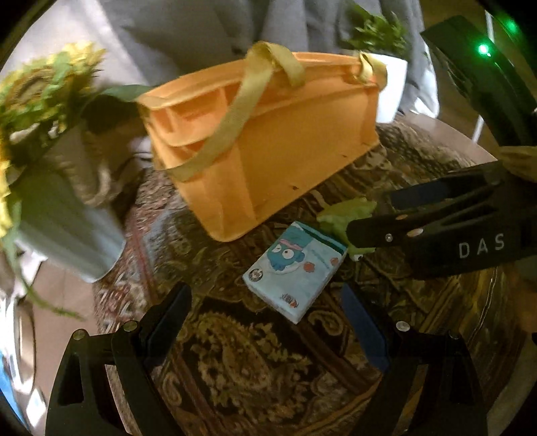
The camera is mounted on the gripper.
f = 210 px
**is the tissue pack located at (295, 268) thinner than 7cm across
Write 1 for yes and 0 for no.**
1

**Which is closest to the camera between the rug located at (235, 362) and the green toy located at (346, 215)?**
rug

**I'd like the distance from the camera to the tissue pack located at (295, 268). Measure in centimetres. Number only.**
14.8

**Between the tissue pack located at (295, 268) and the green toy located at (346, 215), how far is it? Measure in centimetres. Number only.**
6.3

